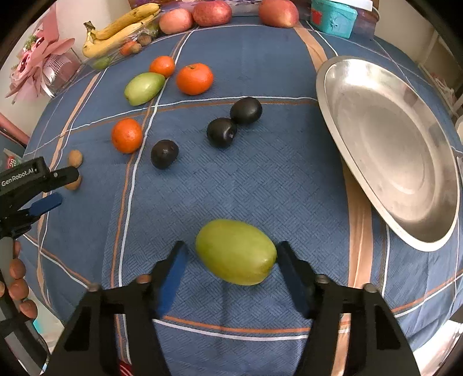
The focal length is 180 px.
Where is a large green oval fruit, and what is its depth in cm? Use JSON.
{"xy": [236, 252], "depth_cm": 9.6}
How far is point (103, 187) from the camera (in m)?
0.16
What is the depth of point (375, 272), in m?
0.10
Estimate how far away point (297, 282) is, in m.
0.07
